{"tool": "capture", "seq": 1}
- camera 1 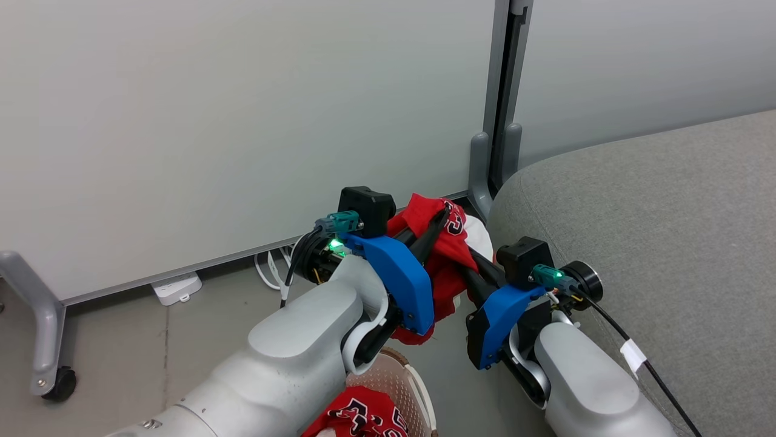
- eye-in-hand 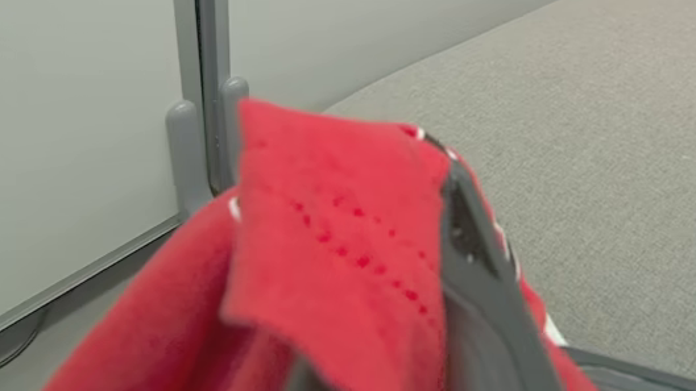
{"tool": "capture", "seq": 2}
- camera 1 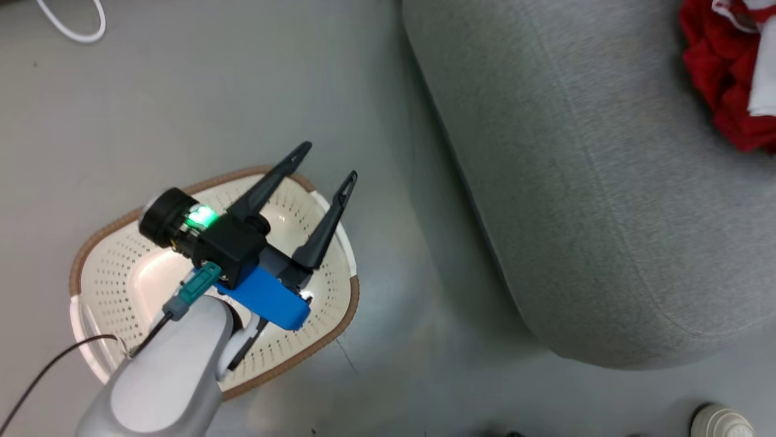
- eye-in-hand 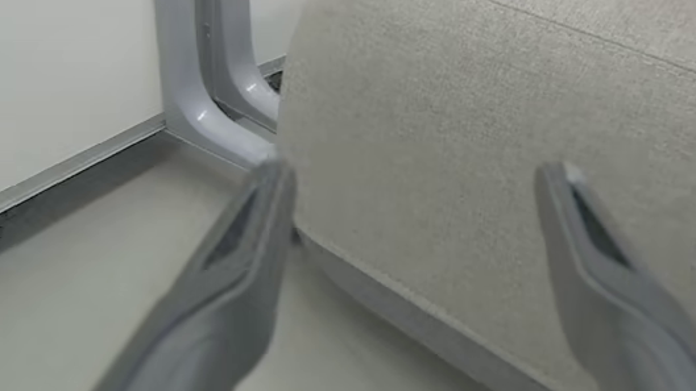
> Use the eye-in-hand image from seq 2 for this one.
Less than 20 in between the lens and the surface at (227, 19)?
No
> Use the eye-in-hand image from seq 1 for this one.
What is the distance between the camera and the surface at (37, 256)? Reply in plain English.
The camera is separated from the surface at (37, 256) by 28.6 in.
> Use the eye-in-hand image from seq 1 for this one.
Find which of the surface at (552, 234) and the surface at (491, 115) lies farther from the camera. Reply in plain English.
Comparing the surface at (491, 115) and the surface at (552, 234), the more distant object is the surface at (491, 115).
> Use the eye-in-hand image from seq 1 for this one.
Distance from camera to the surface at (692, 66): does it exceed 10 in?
Yes
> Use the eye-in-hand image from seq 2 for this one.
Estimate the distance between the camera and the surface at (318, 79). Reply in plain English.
The surface at (318, 79) has a depth from the camera of 17.0 in.
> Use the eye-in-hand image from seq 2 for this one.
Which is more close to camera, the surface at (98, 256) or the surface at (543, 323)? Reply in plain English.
Of the surface at (98, 256) and the surface at (543, 323), nearest the camera position is the surface at (543, 323).
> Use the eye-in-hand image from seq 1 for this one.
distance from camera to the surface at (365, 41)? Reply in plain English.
The camera is separated from the surface at (365, 41) by 38.0 in.
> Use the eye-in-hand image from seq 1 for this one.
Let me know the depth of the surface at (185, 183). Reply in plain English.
The camera sees the surface at (185, 183) at a depth of 32.8 in.
